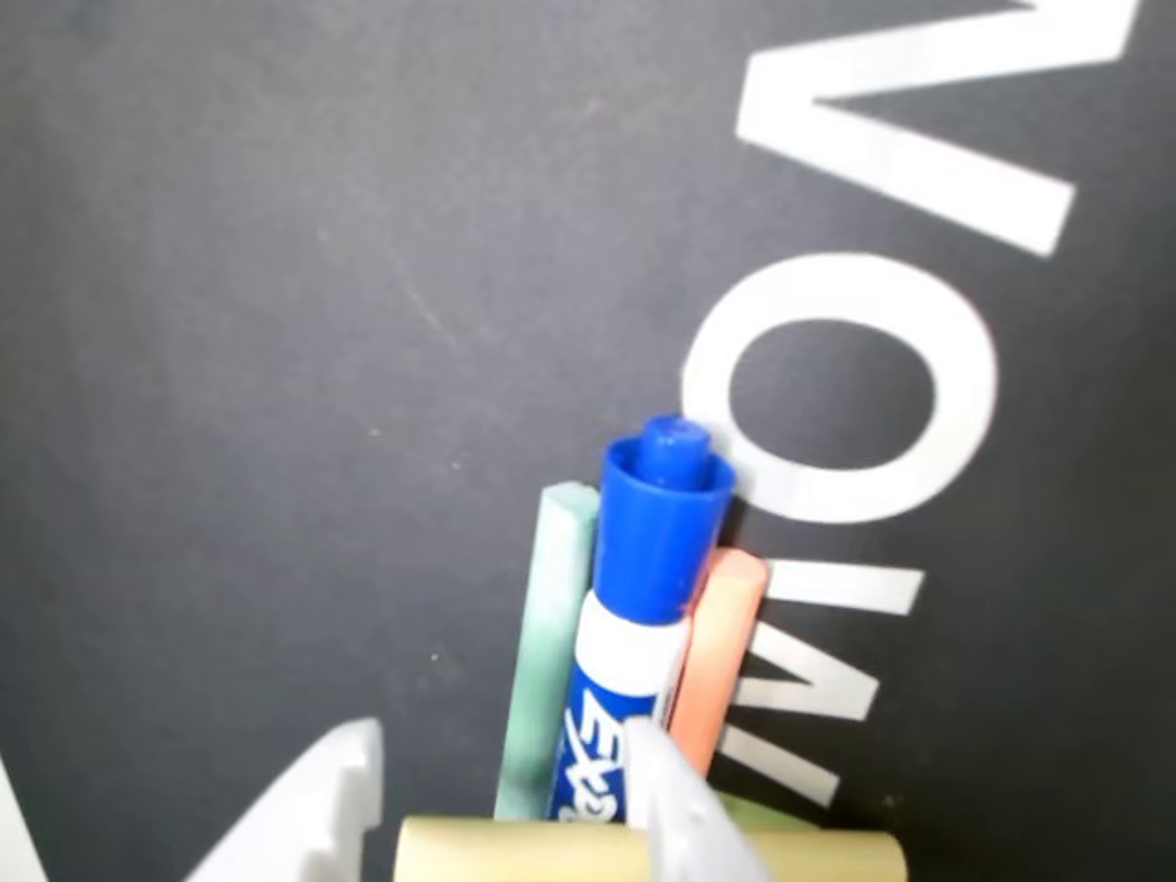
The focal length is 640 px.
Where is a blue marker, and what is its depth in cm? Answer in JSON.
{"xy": [667, 487], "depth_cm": 8.4}
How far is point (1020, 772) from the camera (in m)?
0.101
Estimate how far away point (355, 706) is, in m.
0.135
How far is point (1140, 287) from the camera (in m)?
0.074
